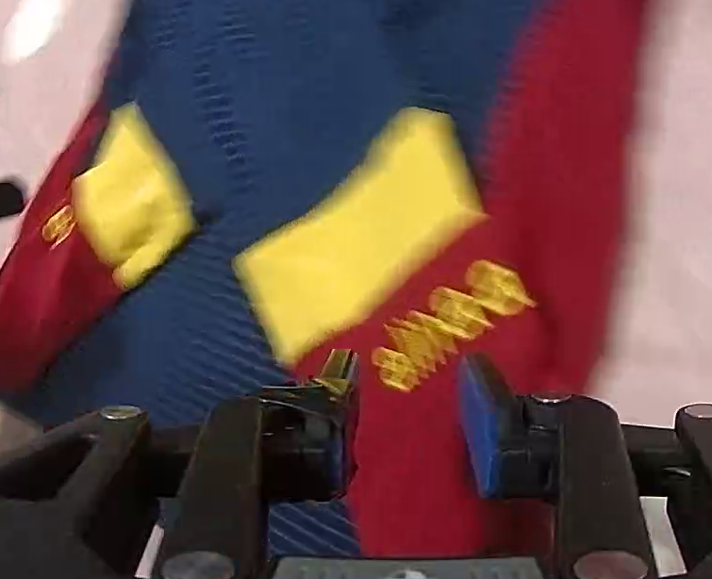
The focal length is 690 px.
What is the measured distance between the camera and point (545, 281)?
213mm

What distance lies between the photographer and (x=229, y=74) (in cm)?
31.3

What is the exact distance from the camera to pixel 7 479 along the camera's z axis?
0.239 ft

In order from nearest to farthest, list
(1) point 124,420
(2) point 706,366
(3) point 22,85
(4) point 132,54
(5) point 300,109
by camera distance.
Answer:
(1) point 124,420, (2) point 706,366, (5) point 300,109, (4) point 132,54, (3) point 22,85

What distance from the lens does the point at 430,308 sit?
23.1 centimetres

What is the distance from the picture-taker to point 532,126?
0.23 metres

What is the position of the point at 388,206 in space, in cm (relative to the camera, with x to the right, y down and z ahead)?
(1.2, -3.0, 25.2)

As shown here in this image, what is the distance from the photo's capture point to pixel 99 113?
38.8 centimetres

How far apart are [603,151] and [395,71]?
0.09m

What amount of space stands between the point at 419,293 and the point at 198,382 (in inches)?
4.53

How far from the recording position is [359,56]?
27.5cm

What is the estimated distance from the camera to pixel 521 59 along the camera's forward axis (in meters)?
0.23

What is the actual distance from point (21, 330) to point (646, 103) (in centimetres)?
34.4

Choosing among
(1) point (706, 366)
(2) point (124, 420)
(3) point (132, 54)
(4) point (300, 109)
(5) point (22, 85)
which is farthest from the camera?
(5) point (22, 85)

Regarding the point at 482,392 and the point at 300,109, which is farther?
the point at 300,109

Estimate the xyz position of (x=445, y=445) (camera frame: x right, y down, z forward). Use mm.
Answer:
(27, 49, 211)

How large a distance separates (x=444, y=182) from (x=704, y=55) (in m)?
0.10

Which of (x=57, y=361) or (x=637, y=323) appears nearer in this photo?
(x=637, y=323)

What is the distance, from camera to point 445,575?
0.06 m

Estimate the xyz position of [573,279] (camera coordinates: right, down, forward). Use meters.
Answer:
(0.068, -0.002, 0.210)

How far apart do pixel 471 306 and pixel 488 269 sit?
0.044ft

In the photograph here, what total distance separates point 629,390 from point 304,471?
0.14 meters
